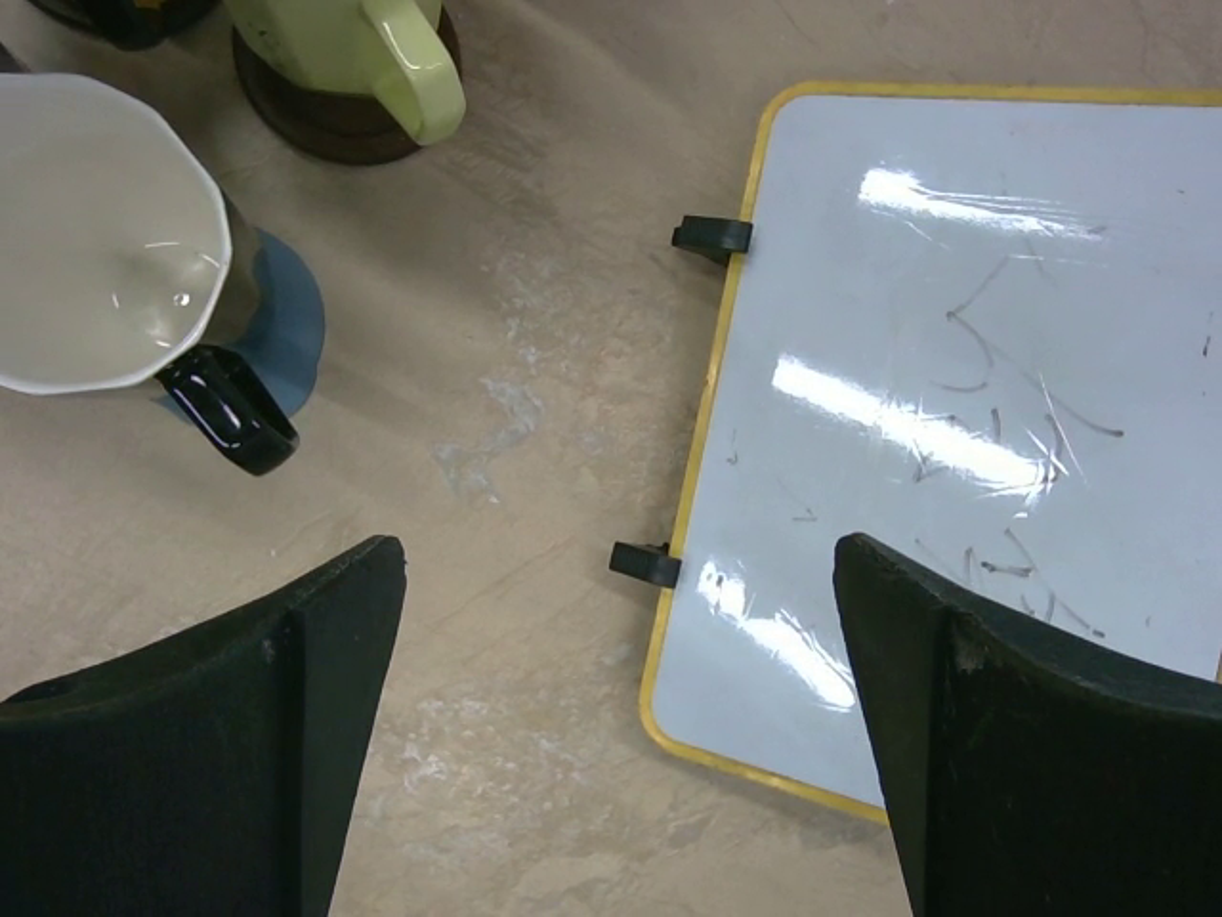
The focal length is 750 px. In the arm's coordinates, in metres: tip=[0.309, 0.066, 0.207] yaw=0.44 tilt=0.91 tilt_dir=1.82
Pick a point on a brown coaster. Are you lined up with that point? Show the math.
Brown coaster: pixel (337, 128)
Going straight down, the gripper lands at: (519, 500)
Error right in the picture: about -0.077 m
Error up in the picture: about 0.156 m
Picture right, in the arm's axes = (cos(yaw), sin(yaw)) = (cos(0.44), sin(0.44)) = (0.905, 0.426)
Picture up, in the arm's axes = (-sin(yaw), cos(yaw)) = (-0.426, 0.905)
Move = error right * picture right + error up * picture up = -0.077 * (0.905, 0.426) + 0.156 * (-0.426, 0.905) = (-0.136, 0.108) m
Goal = tip + move = (0.309, 0.066) + (-0.136, 0.108) = (0.173, 0.174) m
Distance to move = sqrt((-0.136)^2 + 0.108^2) = 0.174 m
Lined up (within 0.02 m)? 0.174 >= 0.02, so no
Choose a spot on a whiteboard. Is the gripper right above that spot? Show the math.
Whiteboard: pixel (969, 373)
Going straight down, the gripper lands at: (519, 500)
Error right in the picture: about 0.170 m
Error up in the picture: about 0.051 m
Picture right, in the arm's axes = (cos(yaw), sin(yaw)) = (cos(0.44), sin(0.44)) = (0.905, 0.426)
Picture up, in the arm's axes = (-sin(yaw), cos(yaw)) = (-0.426, 0.905)
Move = error right * picture right + error up * picture up = 0.170 * (0.905, 0.426) + 0.051 * (-0.426, 0.905) = (0.132, 0.119) m
Goal = tip + move = (0.309, 0.066) + (0.132, 0.119) = (0.441, 0.185) m
Distance to move = sqrt(0.132^2 + 0.119^2) = 0.178 m
Lined up (within 0.02 m)? 0.178 >= 0.02, so no
